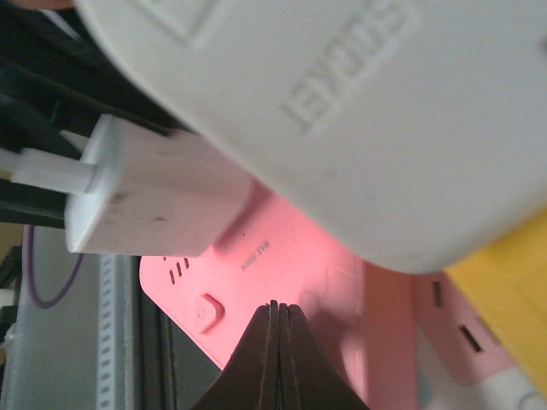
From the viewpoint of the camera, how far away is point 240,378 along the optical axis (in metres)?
0.056

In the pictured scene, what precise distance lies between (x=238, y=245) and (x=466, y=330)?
7.6 centimetres

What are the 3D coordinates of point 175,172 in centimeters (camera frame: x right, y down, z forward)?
(-2.5, -0.9, 8.8)

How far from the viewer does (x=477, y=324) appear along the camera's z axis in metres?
0.092

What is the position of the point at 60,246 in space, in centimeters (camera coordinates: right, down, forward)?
(-31.3, 6.0, 49.5)

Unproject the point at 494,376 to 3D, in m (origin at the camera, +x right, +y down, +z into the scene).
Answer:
(0.059, 0.045, 0.087)

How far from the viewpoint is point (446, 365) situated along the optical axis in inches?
3.75

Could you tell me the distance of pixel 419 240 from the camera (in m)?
0.034

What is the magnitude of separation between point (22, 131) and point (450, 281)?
0.507ft

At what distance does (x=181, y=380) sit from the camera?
23.0 centimetres

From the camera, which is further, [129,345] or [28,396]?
[28,396]

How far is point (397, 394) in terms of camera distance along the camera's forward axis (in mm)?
89

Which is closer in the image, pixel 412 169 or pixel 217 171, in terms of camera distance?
pixel 412 169

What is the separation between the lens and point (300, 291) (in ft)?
0.326

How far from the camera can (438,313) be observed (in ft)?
0.326

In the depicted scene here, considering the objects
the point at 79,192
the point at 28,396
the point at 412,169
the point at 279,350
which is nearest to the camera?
the point at 412,169

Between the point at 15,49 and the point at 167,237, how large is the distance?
5.9cm

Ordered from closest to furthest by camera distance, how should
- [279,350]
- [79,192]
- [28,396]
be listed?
[279,350]
[79,192]
[28,396]

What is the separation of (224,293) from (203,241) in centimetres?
2.3

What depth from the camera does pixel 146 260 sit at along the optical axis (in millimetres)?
168

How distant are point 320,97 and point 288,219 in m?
0.079

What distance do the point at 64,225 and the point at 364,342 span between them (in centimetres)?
10.1
